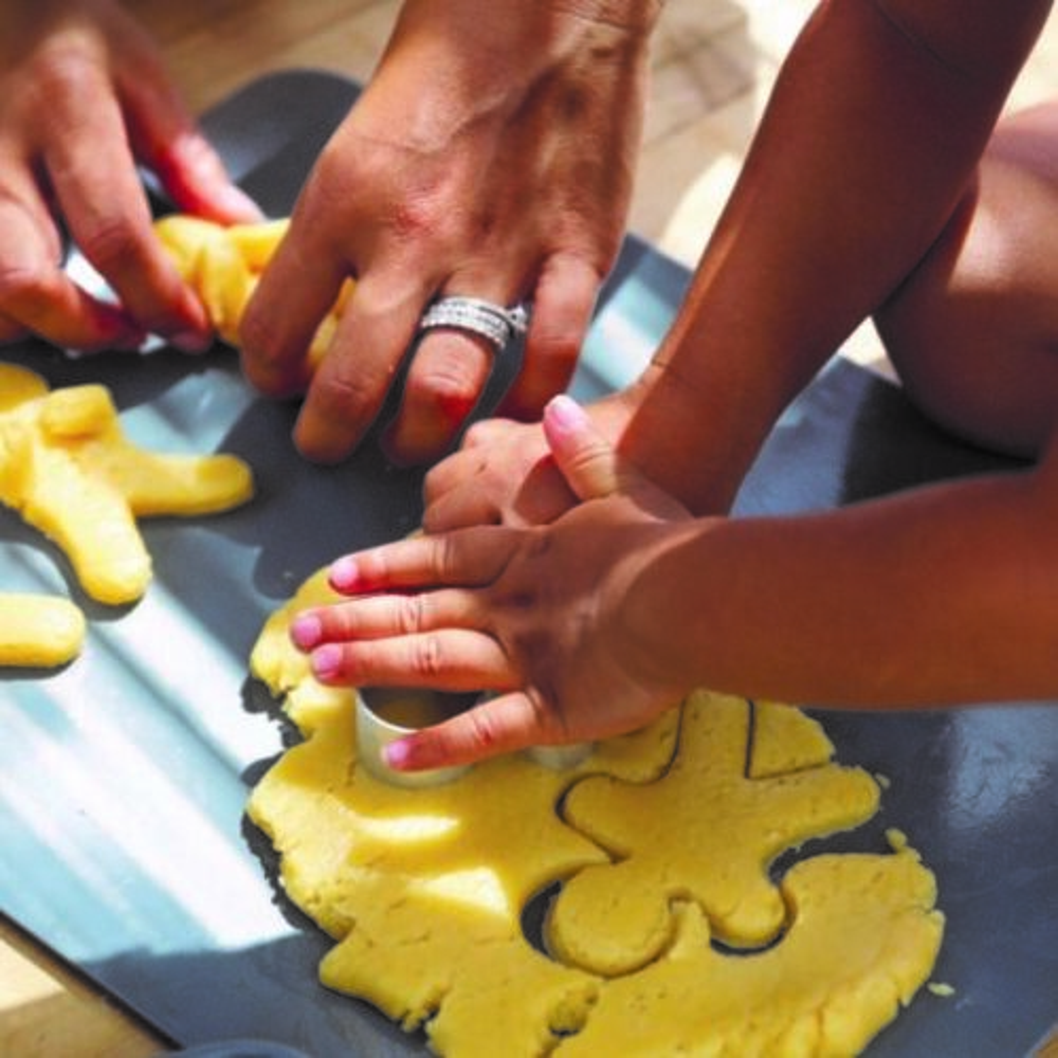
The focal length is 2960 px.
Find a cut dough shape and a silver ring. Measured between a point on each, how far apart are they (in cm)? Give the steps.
Cut dough shape: at (697, 841), depth ≈ 61.1 cm
Silver ring: at (477, 318), depth ≈ 67.0 cm
Difference in the image plane ≈ 12.1 cm
Depth difference = 67.0 - 61.1 = 5.9 cm
Distance = sqrt(difference in the image plane^2 + depth difference^2) = sqrt(12.1^2 + 5.9^2) = 13.5 cm
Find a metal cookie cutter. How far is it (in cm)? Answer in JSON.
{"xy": [422, 714], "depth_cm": 63.1}
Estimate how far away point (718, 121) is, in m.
0.820
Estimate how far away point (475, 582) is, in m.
0.625
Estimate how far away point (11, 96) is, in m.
0.708
